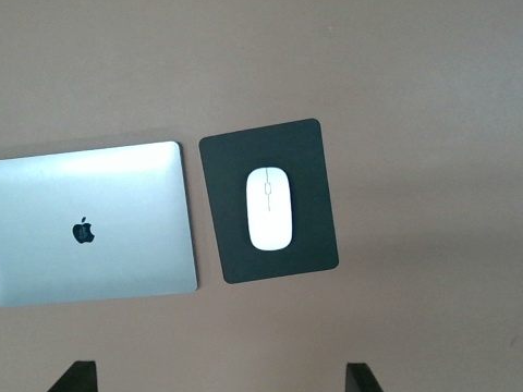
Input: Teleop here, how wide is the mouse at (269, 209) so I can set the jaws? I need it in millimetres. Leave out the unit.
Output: 58
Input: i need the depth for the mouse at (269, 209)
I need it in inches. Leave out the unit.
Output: 22.2
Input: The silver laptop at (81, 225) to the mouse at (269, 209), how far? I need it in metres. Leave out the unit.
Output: 0.266
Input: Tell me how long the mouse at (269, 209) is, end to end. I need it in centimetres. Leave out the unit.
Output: 11.3
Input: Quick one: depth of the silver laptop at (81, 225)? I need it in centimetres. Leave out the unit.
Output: 59.2
